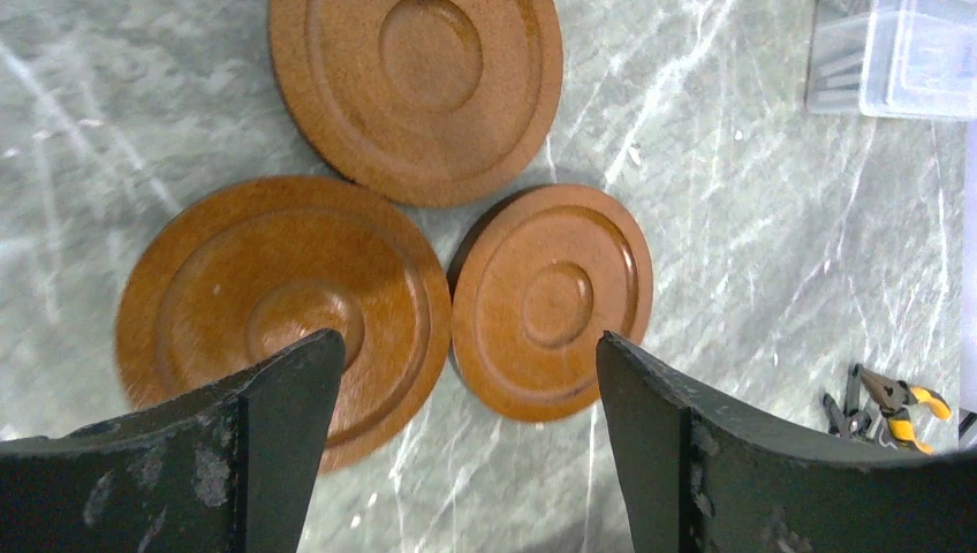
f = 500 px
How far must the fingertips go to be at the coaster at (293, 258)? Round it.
7 centimeters
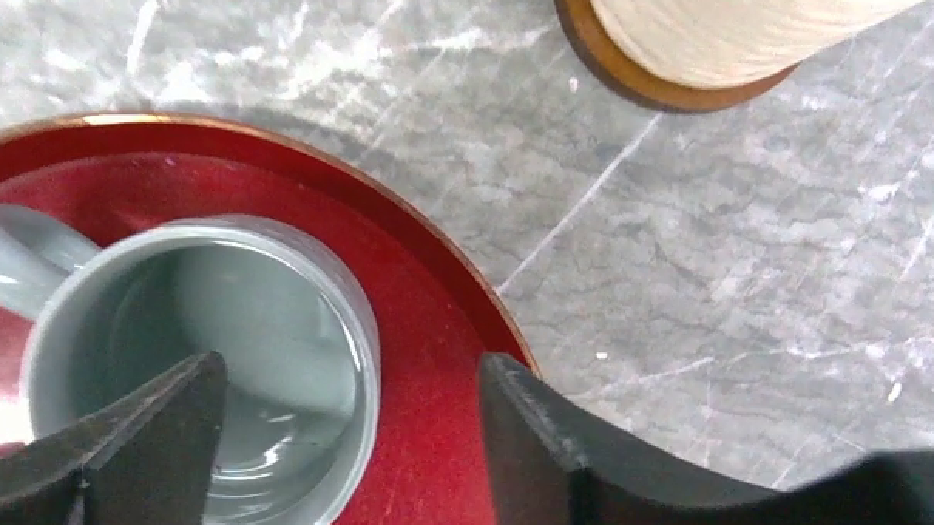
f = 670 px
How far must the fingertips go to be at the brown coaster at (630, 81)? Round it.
17 centimeters
